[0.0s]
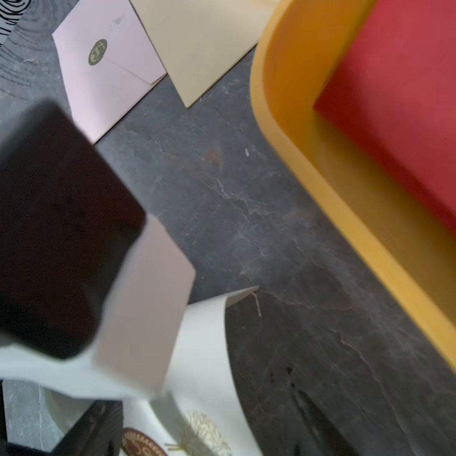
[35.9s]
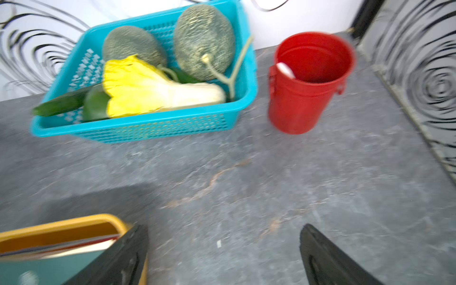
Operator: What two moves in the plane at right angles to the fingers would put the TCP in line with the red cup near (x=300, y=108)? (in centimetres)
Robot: right 11 / up 2
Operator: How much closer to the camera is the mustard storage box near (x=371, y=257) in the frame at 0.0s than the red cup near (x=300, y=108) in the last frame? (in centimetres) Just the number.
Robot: 15
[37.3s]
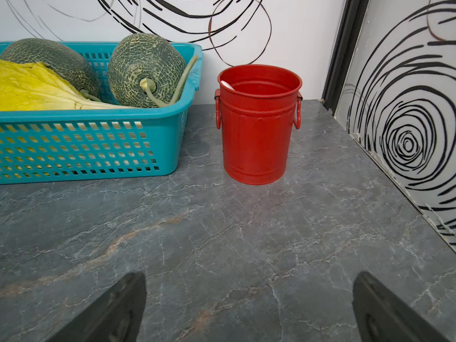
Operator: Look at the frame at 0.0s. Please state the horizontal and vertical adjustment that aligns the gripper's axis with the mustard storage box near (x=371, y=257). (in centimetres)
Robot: right 5 / up 5
